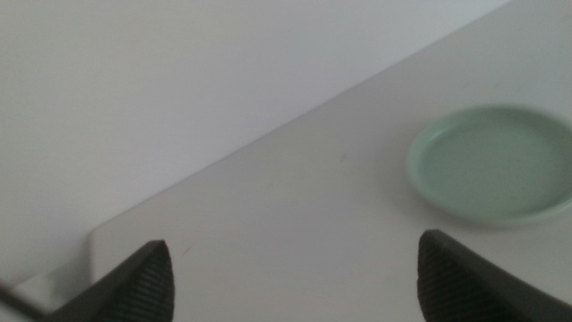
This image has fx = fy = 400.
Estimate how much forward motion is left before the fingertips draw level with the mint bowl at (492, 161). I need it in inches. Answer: 13
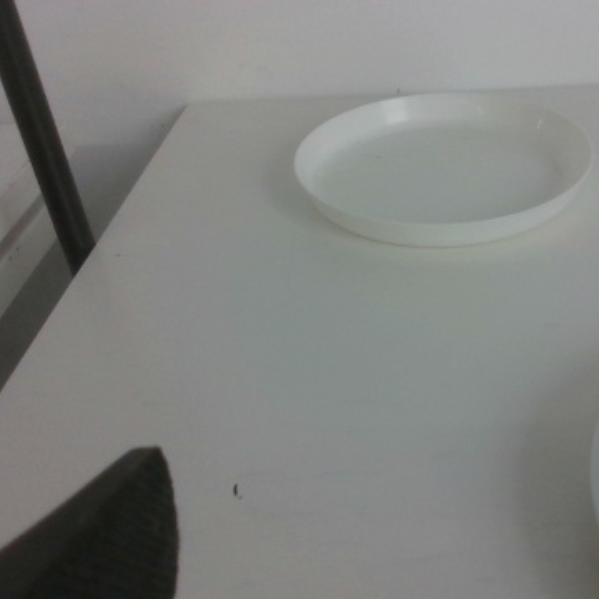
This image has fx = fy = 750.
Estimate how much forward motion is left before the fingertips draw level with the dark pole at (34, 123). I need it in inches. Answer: 12
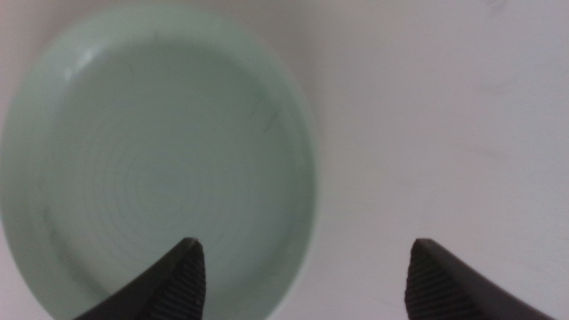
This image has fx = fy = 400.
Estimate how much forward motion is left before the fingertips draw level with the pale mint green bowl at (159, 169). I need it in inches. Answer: 4
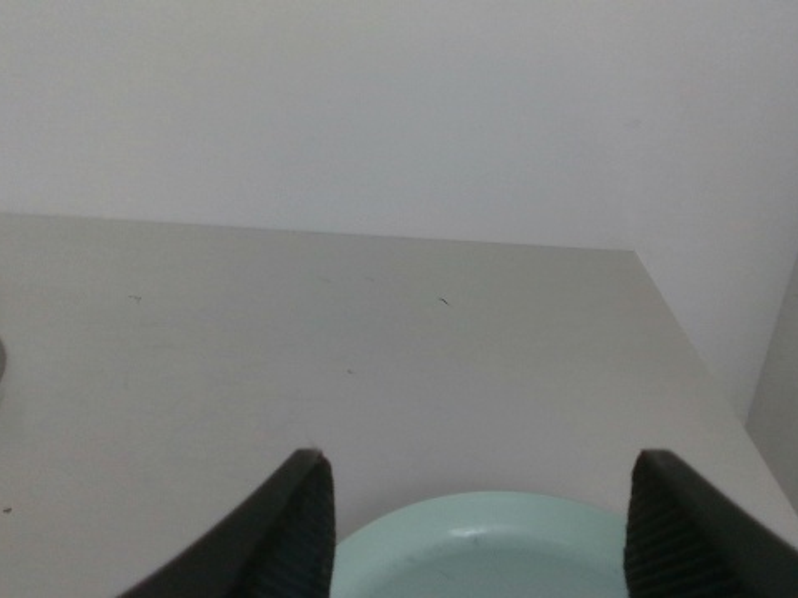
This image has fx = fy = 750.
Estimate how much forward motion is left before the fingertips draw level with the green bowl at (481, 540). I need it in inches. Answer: 7
